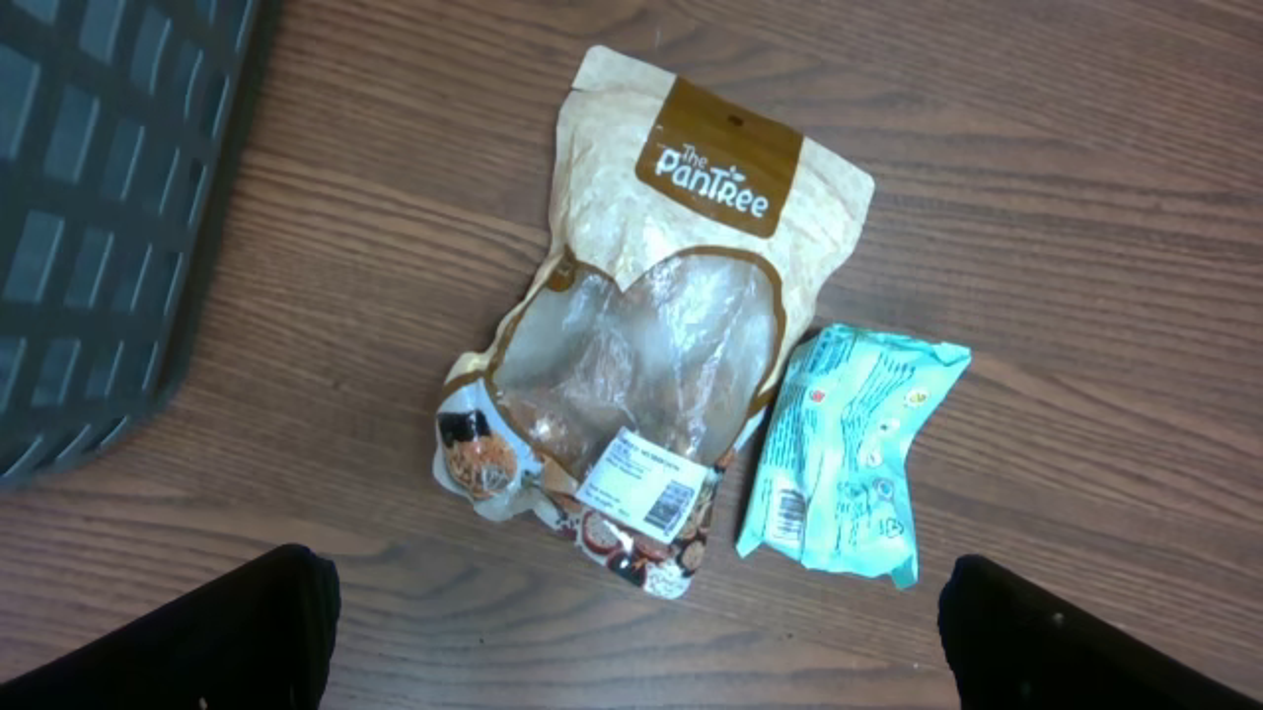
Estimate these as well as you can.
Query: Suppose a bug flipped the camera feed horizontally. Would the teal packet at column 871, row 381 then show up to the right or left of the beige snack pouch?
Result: left
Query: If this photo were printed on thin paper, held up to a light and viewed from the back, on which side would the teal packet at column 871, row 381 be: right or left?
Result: left
